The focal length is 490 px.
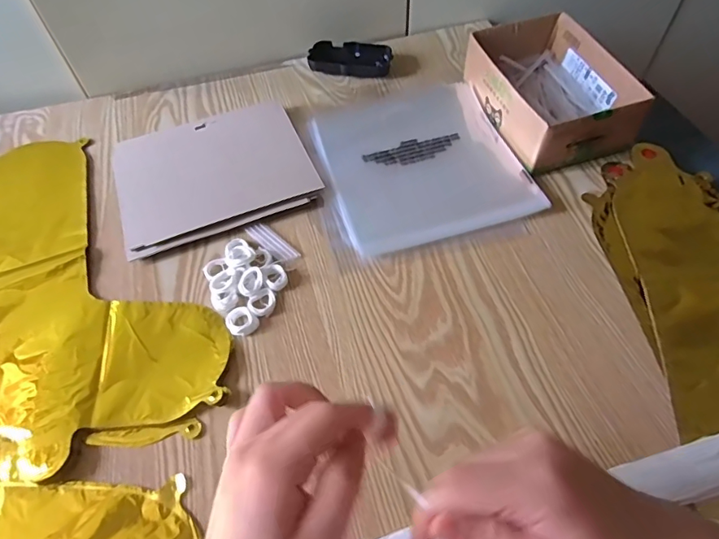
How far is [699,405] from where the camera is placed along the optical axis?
40.4cm

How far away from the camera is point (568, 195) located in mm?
527

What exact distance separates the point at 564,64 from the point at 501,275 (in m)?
0.312

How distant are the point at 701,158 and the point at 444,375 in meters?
0.408

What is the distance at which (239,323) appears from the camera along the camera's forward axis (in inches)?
17.74

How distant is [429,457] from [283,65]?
555 mm

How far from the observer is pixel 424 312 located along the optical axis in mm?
456

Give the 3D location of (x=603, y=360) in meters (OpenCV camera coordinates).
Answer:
(0.207, 0.077, 0.428)

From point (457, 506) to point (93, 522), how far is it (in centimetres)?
29.9

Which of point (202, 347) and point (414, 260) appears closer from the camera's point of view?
point (202, 347)

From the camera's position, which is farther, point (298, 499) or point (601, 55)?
point (601, 55)

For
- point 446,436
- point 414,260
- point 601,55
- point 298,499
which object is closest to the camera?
point 298,499

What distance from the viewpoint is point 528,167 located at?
534mm

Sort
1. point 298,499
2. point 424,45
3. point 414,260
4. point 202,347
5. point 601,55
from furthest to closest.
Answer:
1. point 424,45
2. point 601,55
3. point 414,260
4. point 202,347
5. point 298,499

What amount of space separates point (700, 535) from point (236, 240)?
1.362ft

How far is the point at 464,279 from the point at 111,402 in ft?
1.096

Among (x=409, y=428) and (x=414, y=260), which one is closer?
(x=409, y=428)

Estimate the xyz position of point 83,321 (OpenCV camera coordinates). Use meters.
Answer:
(-0.261, 0.049, 0.454)

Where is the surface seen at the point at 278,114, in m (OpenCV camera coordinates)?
(-0.101, -0.194, 0.593)

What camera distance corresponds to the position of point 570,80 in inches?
23.31

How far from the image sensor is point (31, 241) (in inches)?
20.25

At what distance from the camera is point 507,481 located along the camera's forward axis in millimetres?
209

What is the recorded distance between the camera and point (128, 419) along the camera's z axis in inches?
16.03
